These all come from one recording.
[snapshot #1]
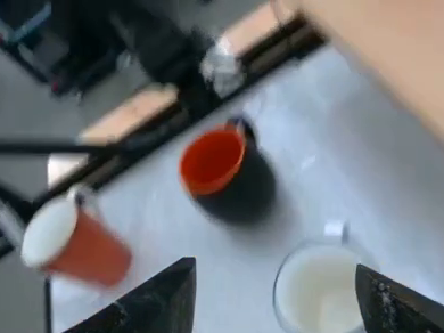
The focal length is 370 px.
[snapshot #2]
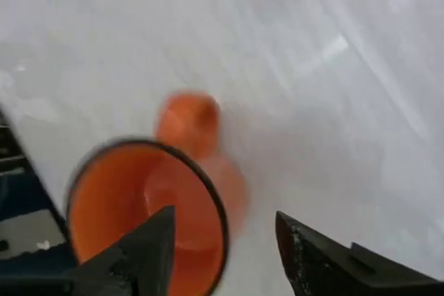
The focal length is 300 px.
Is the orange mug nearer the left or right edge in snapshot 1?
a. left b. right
a. left
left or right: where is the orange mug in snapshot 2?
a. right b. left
b. left
